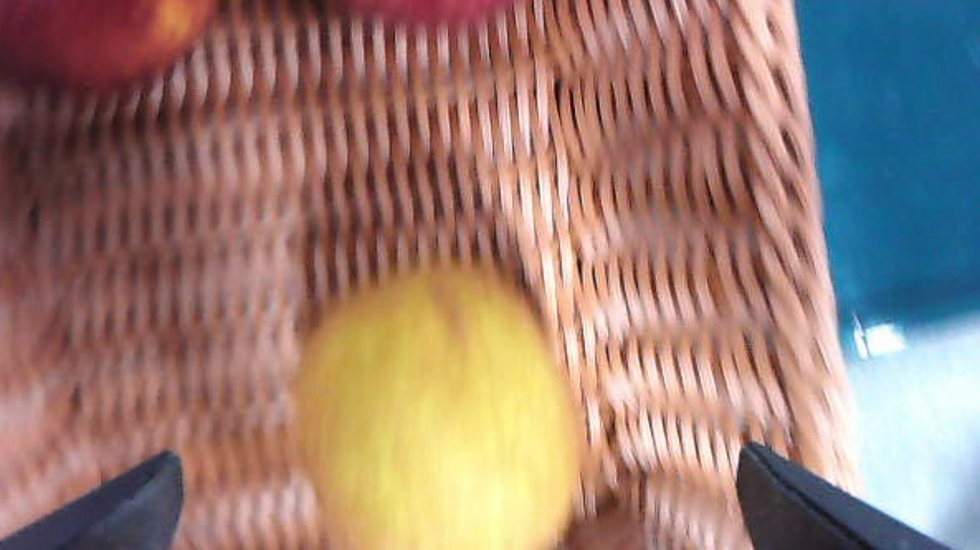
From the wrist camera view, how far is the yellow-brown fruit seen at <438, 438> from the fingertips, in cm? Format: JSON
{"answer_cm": 2.4}
